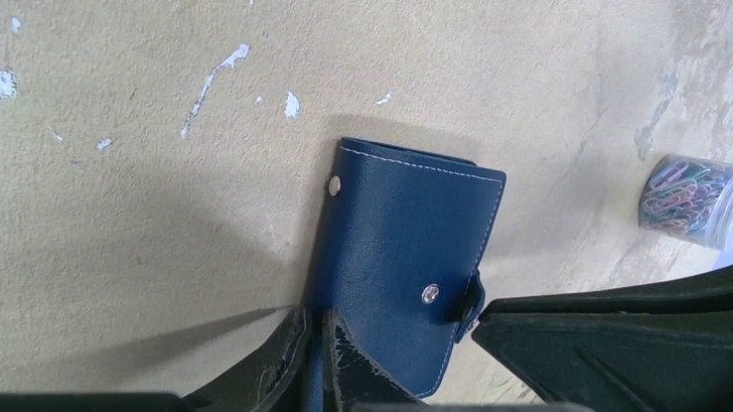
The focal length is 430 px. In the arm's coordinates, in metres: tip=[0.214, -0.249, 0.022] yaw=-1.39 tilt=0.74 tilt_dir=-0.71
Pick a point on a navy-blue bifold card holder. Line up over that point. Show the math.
Navy-blue bifold card holder: at (412, 203)
Where the gripper would land: (294, 301)
Error right in the picture: about 0.038 m
Error up in the picture: about 0.035 m
Picture right, in the arm's axes = (cos(yaw), sin(yaw)) = (cos(-1.39), sin(-1.39)) = (0.180, -0.984)
Picture up, in the arm's axes = (-sin(yaw), cos(yaw)) = (0.984, 0.180)
Move = error right * picture right + error up * picture up = 0.038 * (0.180, -0.984) + 0.035 * (0.984, 0.180) = (0.041, -0.031) m
New position = tip + move = (0.214, -0.249) + (0.041, -0.031) = (0.255, -0.280) m
Distance to move = sqrt(0.041^2 + (-0.031)^2) = 0.051 m
Lined up before moving (within 0.02 m)? 0.051 >= 0.02, so no
